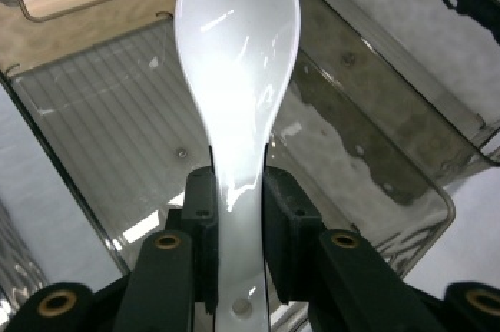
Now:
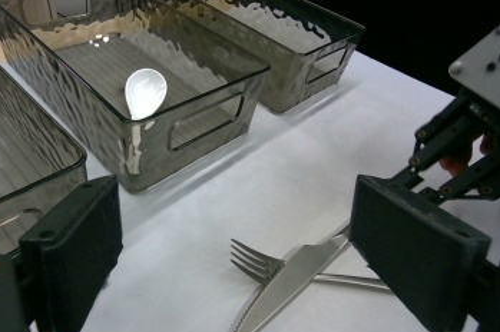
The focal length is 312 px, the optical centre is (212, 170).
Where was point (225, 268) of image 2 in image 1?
out of view
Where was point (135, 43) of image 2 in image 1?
hidden
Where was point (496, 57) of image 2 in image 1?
out of view
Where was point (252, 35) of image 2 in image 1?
[409, 95]
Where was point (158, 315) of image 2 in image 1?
out of view
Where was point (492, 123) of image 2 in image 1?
out of view
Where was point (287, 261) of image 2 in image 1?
out of view
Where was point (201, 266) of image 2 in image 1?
out of view
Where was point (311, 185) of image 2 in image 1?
out of view
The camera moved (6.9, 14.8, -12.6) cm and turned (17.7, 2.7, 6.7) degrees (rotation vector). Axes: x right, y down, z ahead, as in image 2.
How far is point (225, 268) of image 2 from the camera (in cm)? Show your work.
In image 1: out of view, so can't triangulate
Depth ≈ 22.2 cm
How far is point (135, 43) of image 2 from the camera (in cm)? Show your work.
In image 1: hidden, so can't triangulate
Depth ≈ 41.8 cm
